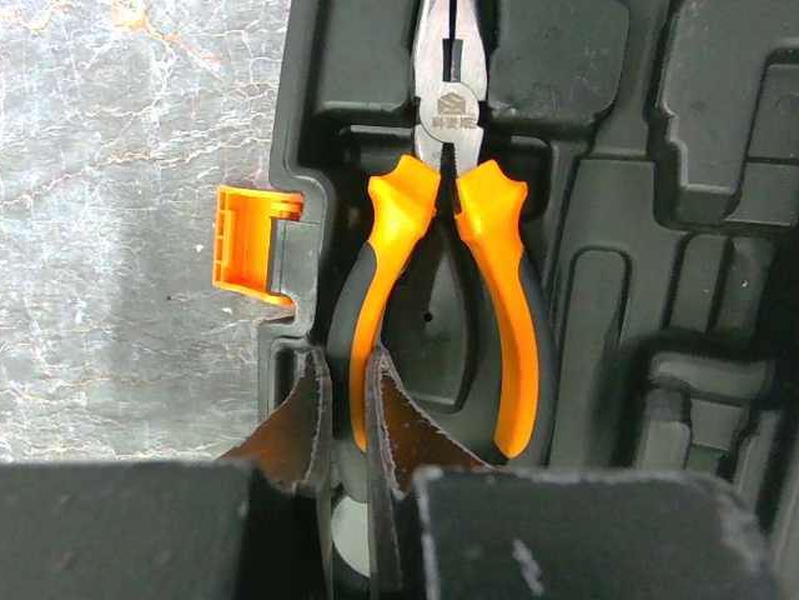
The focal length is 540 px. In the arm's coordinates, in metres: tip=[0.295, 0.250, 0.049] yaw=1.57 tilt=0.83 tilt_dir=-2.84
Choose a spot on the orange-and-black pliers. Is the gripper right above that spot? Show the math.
Orange-and-black pliers: at (447, 49)
Where the gripper would land: (391, 339)
Offset right in the picture ~ 0.024 m
Offset up in the picture ~ 0.083 m
Picture right, in the arm's axes = (cos(yaw), sin(yaw)) = (cos(1.57), sin(1.57)) = (0.001, 1.000)
Picture up, in the arm's axes = (-sin(yaw), cos(yaw)) = (-1.000, 0.001)
Move = offset right * picture right + offset up * picture up = 0.024 * (0.001, 1.000) + 0.083 * (-1.000, 0.001) = (-0.083, 0.024) m
Target = tip + move = (0.295, 0.250) + (-0.083, 0.024) = (0.212, 0.274) m
Length of the move = sqrt((-0.083)**2 + 0.024**2) = 0.086 m
Lined up (within 0.02 m)? 0.086 >= 0.02, so no
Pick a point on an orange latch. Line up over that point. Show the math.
Orange latch: at (249, 206)
Where the gripper would land: (391, 339)
Offset right in the picture ~ -0.050 m
Offset up in the picture ~ 0.047 m
Picture right, in the arm's axes = (cos(yaw), sin(yaw)) = (cos(1.57), sin(1.57)) = (0.001, 1.000)
Picture up, in the arm's axes = (-sin(yaw), cos(yaw)) = (-1.000, 0.001)
Move = offset right * picture right + offset up * picture up = -0.050 * (0.001, 1.000) + 0.047 * (-1.000, 0.001) = (-0.047, -0.050) m
Target = tip + move = (0.295, 0.250) + (-0.047, -0.050) = (0.248, 0.200) m
Length of the move = sqrt((-0.047)**2 + (-0.050)**2) = 0.069 m
Already lined up (within 0.02 m)? 0.069 >= 0.02, so no
